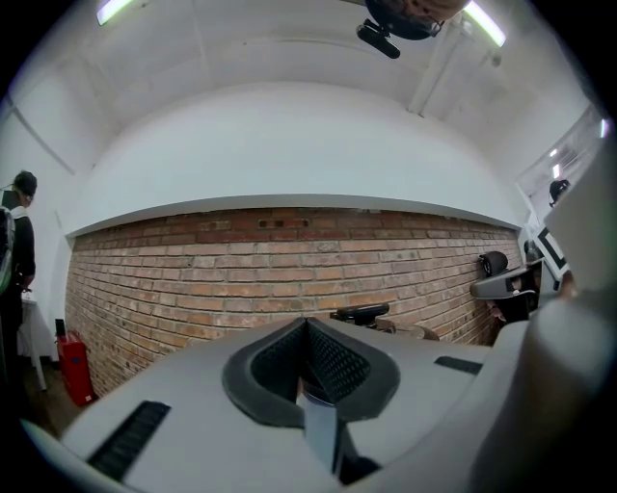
Q: Assess if pixel (437, 219) is at a larger distance from the camera than pixel (180, 331).
A) No
B) Yes
A: B) Yes
Q: Report the depth value at pixel (227, 281).
A) 22 inches
B) 10 inches
C) 5 inches
A: A) 22 inches
Q: From this vantage point, how far off is pixel (245, 305)?
A) 21 inches
B) 93 inches
C) 197 inches
D) 44 inches
A: A) 21 inches
Q: How far back from the lens is pixel (409, 318)?
A) 42 inches
B) 15 inches
C) 21 inches
D) 30 inches
A: C) 21 inches
Q: For this image, determine the depth of pixel (327, 233).
A) 26 inches
B) 36 inches
A: A) 26 inches
Q: Let me know the depth of pixel (181, 183).
A) 5 inches
B) 21 inches
C) 11 inches
A: B) 21 inches
Q: Report the point-to-point distance between pixel (327, 233) and pixel (181, 183).
A) 29 inches
B) 14 inches
A: A) 29 inches
